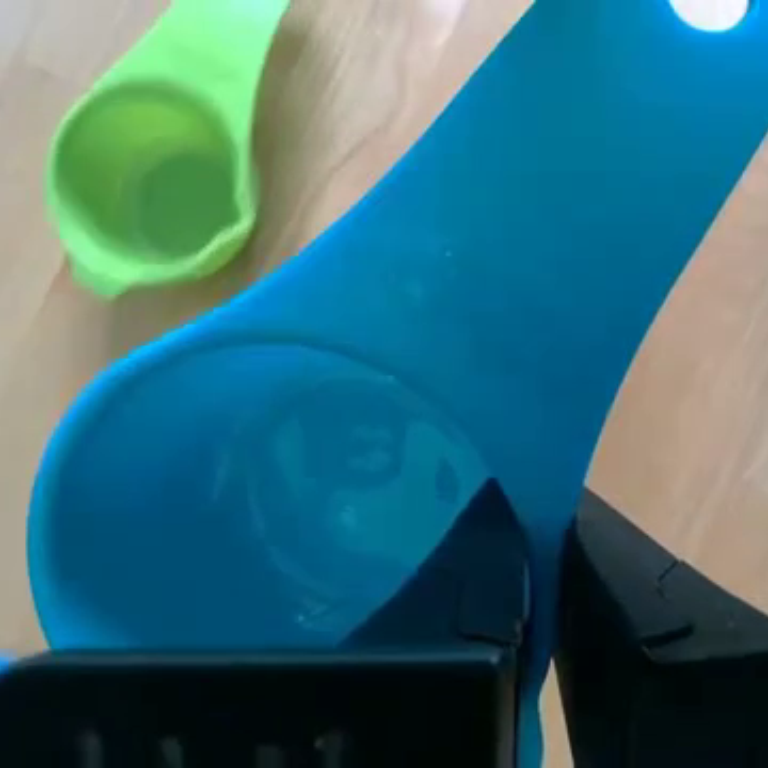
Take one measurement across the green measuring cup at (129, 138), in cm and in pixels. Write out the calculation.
Actual size ≈ 6.4 cm
Edges: (58, 128), (250, 156)
Size in the image = √((250 − 58)² + (156 − 128)²) = 194 px
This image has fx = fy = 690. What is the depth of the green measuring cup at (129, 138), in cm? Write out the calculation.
Distance = focal length × actual size / size in the image = 690 × 6.4 / 194 = 22.8 cm
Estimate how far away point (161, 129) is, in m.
0.24
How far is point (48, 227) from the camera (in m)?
0.26
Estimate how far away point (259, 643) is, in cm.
11.4
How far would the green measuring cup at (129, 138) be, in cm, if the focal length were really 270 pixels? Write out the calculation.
Distance = focal length × actual size / size in the image = 270 × 6.4 / 194 = 8.9 cm
